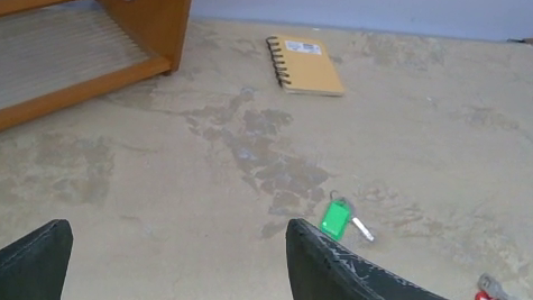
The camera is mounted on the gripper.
Is the key seen at (x=489, y=285) left or right of the gripper, and by how much? Round it.

Right by 11 inches.

Along the approach direction, how far is the key seen at (x=489, y=285) past the fingertips? Round it.

4 inches.

